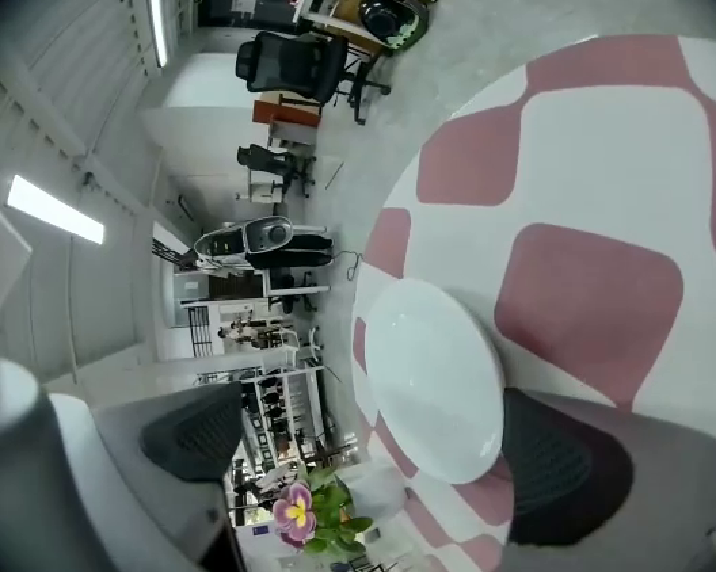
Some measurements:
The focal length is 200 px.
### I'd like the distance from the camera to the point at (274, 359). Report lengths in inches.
108.8 in

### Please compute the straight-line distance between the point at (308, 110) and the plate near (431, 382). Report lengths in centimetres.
355.4 cm

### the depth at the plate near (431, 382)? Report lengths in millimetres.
131 mm

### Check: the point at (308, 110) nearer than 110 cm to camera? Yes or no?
No

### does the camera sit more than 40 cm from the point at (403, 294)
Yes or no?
No

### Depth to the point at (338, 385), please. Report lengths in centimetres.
241.6 cm

